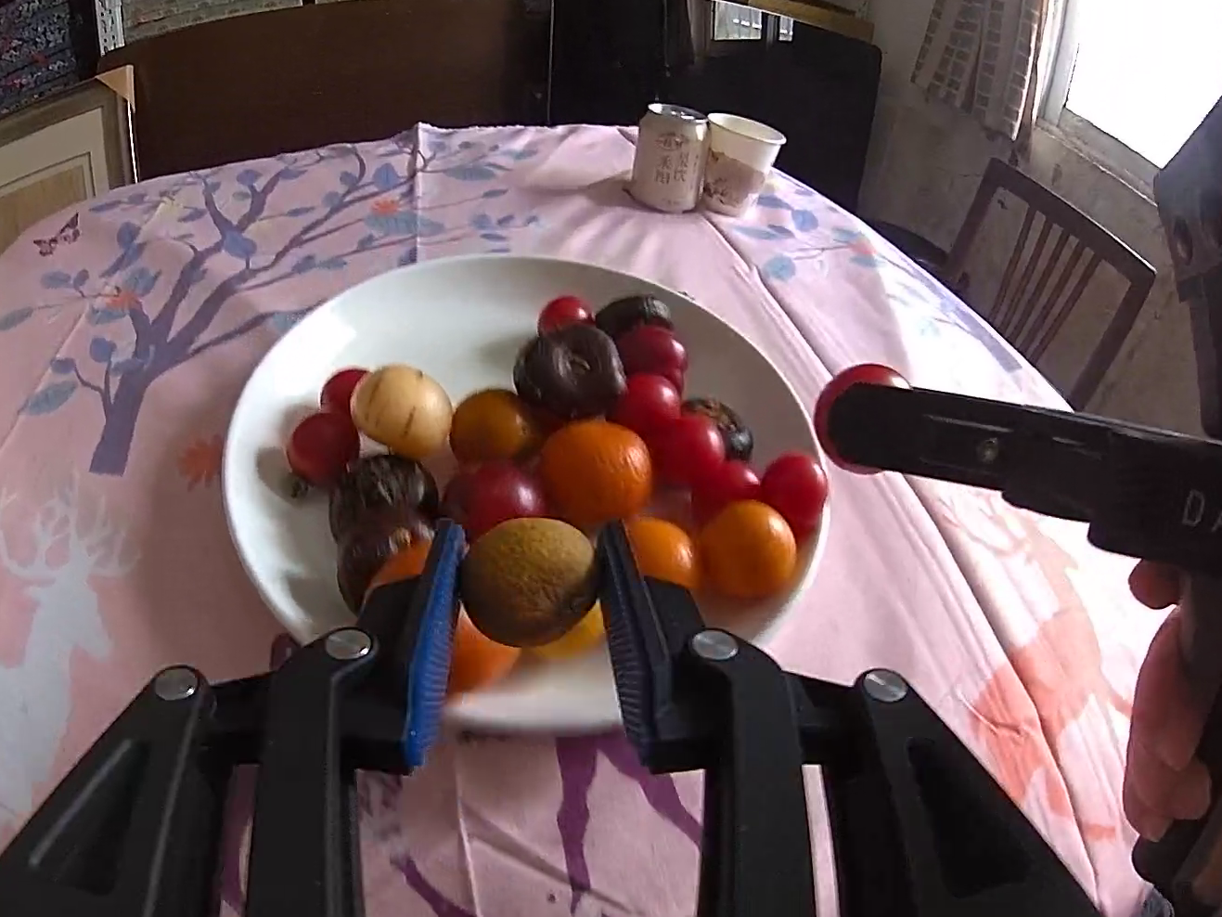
Q: How wide do my fingers need to spread to hold the yellowish fruit located at x=399, y=408? In centimeters, please. Roughly is fine.
A: 4 centimeters
Q: Camera distance of the red tomato located at x=796, y=488? In centimeters, please. Roughly is fine.
A: 20 centimeters
Q: Along the viewing direction, how far away is the paper cup? In centimeters, please. Roughly is fine.
A: 45 centimeters
